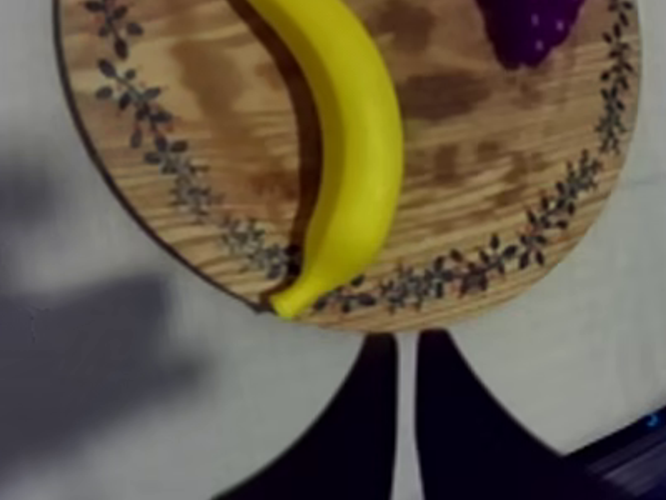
Please tell me the depth of the board near (155, 35) as seen from the camera.
26.6 cm
what's the real distance the banana near (343, 125) to the board near (155, 35)
9.3 cm
Straight-line distance, the surface at (5, 334) to the surface at (32, 499)?
7.7 cm
What's the distance from my viewpoint to the banana near (343, 125)?
26.7 cm
